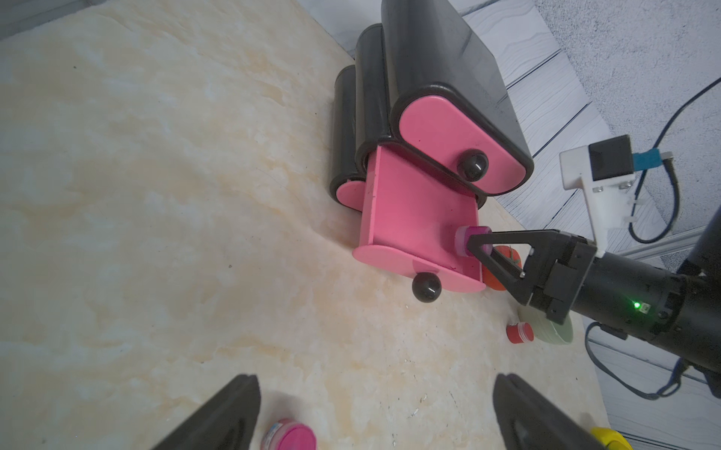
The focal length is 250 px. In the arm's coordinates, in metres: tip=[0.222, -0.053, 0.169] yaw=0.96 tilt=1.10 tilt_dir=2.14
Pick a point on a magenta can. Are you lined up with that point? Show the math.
Magenta can: pixel (289, 435)
Where the gripper would land if it went straight down: (250, 380)
Offset right in the picture: about 0.026 m
Offset up in the picture: about -0.032 m
Picture right, in the arm's axes = (cos(yaw), sin(yaw)) = (cos(0.96), sin(0.96)) = (0.574, 0.819)
Picture up, in the arm's axes = (-sin(yaw), cos(yaw)) = (-0.819, 0.574)
Move = offset right * picture right + offset up * picture up = 0.026 * (0.574, 0.819) + (-0.032) * (-0.819, 0.574) = (0.041, 0.003) m
New position = tip + move = (0.222, -0.053) + (0.041, 0.003) = (0.263, -0.050) m
Length of the move = sqrt(0.041^2 + 0.003^2) = 0.041 m
Lined up (within 0.02 m)? 0.041 >= 0.02, so no
